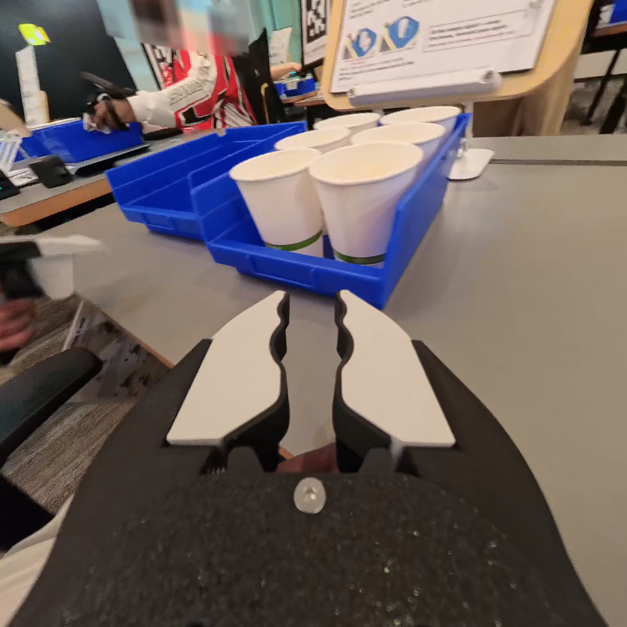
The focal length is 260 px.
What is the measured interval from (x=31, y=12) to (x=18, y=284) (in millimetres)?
4268

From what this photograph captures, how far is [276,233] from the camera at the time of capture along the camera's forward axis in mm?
270

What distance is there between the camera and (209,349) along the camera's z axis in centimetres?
8.8

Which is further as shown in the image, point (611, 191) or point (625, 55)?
point (625, 55)

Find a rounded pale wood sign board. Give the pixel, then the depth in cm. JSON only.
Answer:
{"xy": [528, 78], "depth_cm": 32.3}

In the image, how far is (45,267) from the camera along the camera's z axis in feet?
0.828

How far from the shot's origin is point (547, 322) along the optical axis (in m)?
0.209

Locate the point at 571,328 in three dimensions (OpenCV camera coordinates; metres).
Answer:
(0.198, 0.012, 0.202)

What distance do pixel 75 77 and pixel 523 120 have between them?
4187 millimetres

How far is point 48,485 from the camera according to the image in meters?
0.908

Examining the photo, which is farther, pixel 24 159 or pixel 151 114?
pixel 24 159

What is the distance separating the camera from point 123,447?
6.0 cm

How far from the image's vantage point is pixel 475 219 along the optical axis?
1.113 ft

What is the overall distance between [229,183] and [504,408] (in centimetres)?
32.6

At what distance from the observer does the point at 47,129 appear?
3.432 feet

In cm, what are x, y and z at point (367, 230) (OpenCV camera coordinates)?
(4.5, -6.9, 21.8)

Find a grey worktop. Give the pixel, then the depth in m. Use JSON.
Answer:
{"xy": [509, 271], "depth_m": 0.259}

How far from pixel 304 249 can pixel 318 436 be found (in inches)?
7.36

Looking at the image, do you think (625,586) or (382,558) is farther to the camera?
(625,586)
